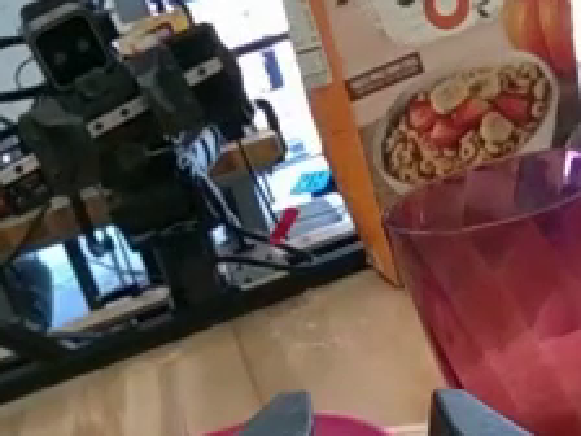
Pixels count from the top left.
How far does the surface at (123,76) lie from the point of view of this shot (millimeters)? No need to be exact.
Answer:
610
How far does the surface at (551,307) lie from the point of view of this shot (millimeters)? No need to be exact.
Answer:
313
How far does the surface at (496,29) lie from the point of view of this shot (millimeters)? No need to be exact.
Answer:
730
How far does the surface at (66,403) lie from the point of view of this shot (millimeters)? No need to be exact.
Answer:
751
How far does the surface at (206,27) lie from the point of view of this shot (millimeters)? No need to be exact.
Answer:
604
